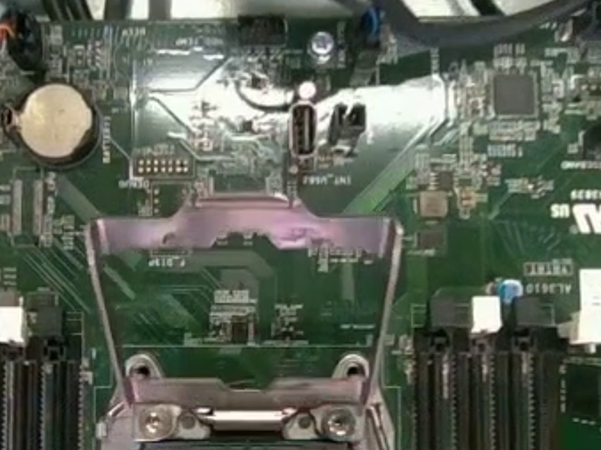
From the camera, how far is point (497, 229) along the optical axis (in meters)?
0.192

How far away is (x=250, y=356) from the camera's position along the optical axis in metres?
0.182

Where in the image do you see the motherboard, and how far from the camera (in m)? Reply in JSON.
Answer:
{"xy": [529, 211], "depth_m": 0.193}

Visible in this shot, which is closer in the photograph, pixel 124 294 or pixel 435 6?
pixel 124 294

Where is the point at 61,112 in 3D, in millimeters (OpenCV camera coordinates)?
(-63, -30, 184)

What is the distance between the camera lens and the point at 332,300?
0.186m

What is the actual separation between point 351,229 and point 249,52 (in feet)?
0.183

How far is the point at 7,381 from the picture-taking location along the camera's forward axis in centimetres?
17.4

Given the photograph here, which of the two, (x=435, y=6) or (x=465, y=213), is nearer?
(x=465, y=213)

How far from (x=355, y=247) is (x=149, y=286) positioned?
5.5 cm

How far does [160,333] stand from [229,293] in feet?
0.069

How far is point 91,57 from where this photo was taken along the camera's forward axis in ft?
0.632

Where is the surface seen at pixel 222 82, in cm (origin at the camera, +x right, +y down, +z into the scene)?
(-2.1, -3.8, 19.4)

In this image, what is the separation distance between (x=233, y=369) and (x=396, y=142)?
7.4 centimetres

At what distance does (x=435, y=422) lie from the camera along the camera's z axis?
0.592 feet

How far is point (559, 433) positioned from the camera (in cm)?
17.6

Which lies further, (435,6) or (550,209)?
(435,6)

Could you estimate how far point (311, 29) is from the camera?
0.198m
